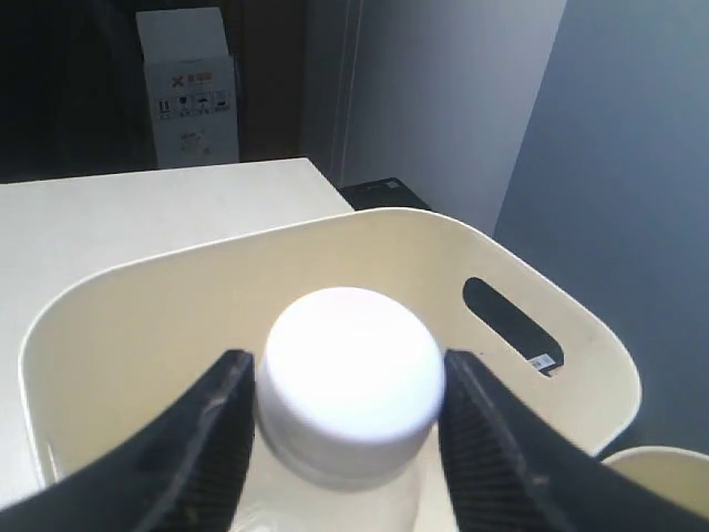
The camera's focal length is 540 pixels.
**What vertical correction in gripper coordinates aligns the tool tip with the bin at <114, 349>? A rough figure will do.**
Down: 7 centimetres.

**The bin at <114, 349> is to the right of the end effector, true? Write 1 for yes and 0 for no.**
0

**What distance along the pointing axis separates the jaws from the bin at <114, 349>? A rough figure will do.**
13 centimetres.

